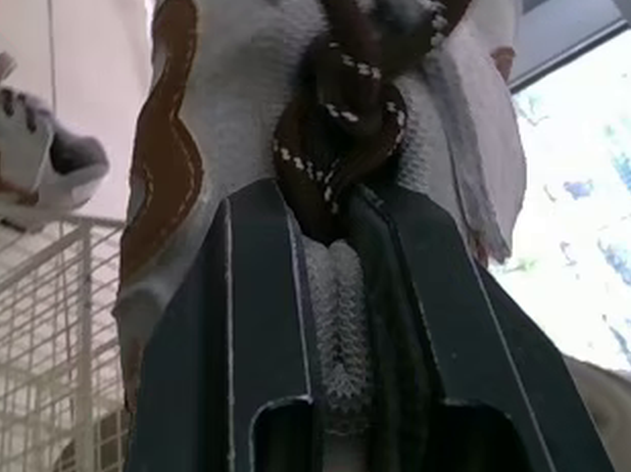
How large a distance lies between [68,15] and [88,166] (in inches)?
8.71

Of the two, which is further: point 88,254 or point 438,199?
point 88,254

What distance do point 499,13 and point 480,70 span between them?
1.9 centimetres

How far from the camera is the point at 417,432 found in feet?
0.22

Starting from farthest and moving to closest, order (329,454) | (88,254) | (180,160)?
1. (88,254)
2. (180,160)
3. (329,454)

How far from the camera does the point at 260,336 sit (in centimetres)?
6.8

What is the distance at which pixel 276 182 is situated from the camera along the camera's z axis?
0.308 ft

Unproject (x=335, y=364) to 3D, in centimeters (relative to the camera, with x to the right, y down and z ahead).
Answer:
(0.2, 1.2, 7.6)

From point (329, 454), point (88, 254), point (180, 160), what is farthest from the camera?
point (88, 254)

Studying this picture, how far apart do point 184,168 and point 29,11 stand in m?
0.53

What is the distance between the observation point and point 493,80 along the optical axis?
0.11 m

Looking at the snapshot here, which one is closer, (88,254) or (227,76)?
(227,76)

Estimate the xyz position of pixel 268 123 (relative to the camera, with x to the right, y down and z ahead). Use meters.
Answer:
(-0.006, -0.014, 0.101)

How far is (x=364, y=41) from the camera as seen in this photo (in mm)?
99

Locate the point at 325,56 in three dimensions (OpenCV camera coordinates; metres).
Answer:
(0.001, -0.023, 0.099)

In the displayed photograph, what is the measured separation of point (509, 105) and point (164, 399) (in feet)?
0.23

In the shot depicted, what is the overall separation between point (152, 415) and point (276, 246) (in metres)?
0.02

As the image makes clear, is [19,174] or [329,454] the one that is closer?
[329,454]

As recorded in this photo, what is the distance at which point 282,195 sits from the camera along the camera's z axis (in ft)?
0.30

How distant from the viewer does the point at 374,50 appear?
0.326 ft

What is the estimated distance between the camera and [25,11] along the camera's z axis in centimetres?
56.6

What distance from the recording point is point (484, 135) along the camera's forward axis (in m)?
0.10

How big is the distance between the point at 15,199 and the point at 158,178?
35.6cm
